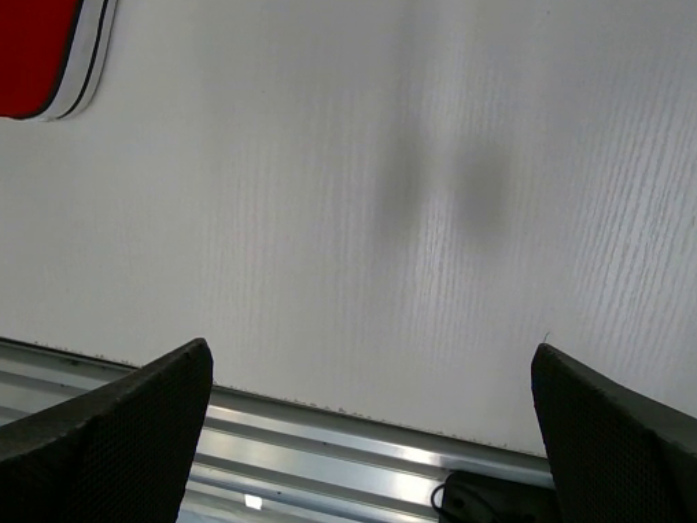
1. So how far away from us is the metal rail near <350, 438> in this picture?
~320 mm
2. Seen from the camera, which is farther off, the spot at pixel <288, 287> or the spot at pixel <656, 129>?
the spot at pixel <288, 287>
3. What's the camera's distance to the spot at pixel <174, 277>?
~325 mm
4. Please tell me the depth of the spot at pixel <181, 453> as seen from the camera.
~129 mm
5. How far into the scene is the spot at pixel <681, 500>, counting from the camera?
~66 mm
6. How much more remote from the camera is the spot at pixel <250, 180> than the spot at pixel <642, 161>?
~58 mm
